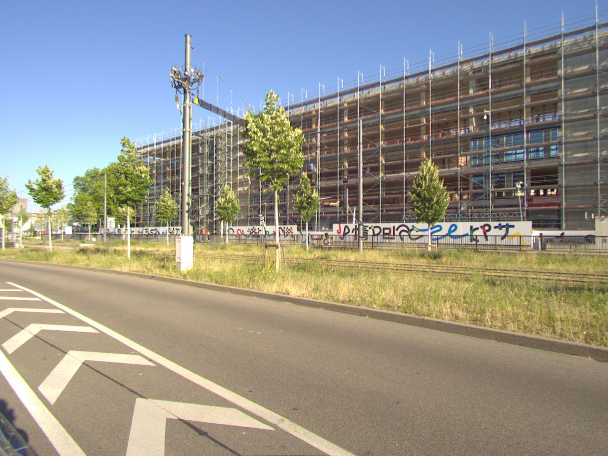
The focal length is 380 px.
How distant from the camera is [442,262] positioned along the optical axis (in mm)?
20404

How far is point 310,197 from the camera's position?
101ft

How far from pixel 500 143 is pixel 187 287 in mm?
40197

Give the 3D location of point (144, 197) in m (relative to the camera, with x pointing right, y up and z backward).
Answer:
(-7.97, 1.49, -18.70)

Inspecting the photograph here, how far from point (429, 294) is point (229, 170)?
61.5 m

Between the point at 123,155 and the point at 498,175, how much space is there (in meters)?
38.6

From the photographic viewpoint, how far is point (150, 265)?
1299cm

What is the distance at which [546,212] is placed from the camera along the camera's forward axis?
37964 mm

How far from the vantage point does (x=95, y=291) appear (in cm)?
959

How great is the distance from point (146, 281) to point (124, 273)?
1916 millimetres

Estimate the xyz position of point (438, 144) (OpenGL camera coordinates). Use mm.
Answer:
(15666, 9497, -44914)

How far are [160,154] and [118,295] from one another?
7424 centimetres

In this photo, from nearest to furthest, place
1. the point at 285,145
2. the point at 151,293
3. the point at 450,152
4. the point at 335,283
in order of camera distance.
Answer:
the point at 151,293
the point at 335,283
the point at 285,145
the point at 450,152

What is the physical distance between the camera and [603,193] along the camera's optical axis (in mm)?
35805

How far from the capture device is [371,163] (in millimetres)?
55676

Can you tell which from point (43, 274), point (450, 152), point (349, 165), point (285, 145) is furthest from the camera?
point (349, 165)

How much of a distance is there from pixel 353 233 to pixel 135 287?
34.6 m

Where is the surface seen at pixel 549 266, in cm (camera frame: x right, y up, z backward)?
(1111, -170, -1757)

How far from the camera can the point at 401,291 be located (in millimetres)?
8880

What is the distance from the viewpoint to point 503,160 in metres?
40.6

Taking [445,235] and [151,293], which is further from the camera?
[445,235]

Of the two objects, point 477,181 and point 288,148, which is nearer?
point 288,148

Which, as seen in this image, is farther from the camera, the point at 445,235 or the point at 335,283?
the point at 445,235
